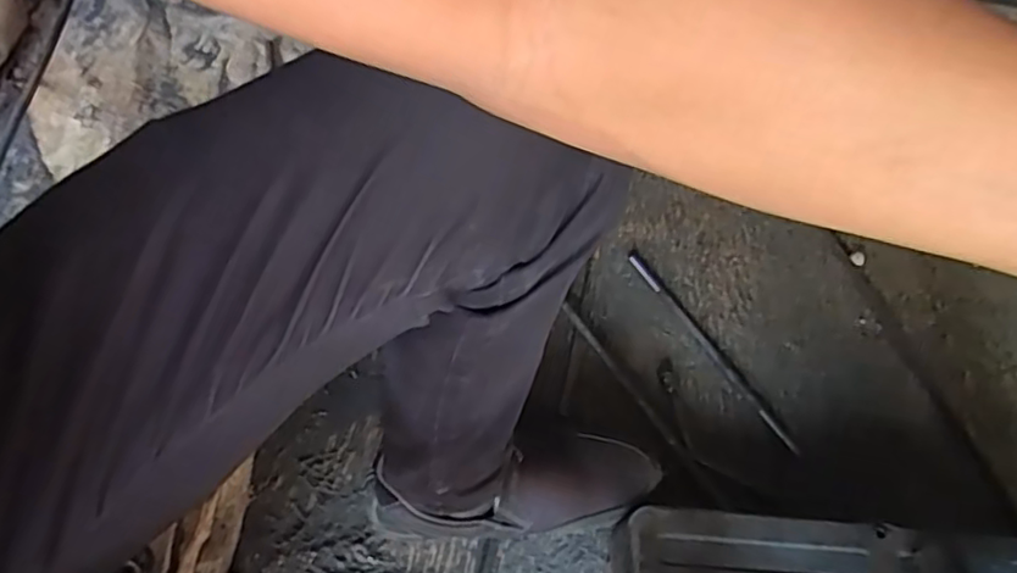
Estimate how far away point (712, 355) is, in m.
0.79
